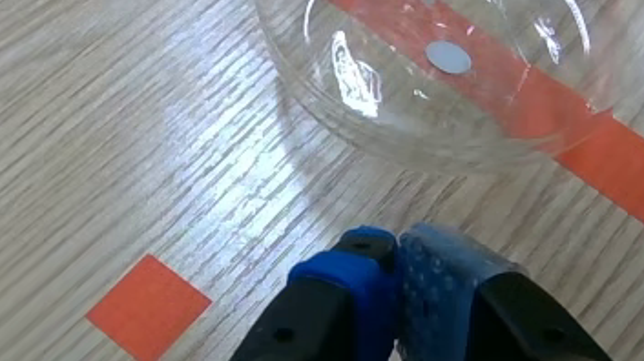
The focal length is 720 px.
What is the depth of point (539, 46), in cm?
18.6
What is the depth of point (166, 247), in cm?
16.4
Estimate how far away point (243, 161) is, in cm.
17.4
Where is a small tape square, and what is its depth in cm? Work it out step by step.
Position in the image: (150, 307)
Opposite edges: (115, 344), (180, 276)
Span in pixels = √((180 - 115)² + (344 - 276)²) = 94 px
Physical span ≈ 2.0 cm
Depth = focal length × physical span / span in pixels = 720 × 2.0 / 94 = 15.3 cm
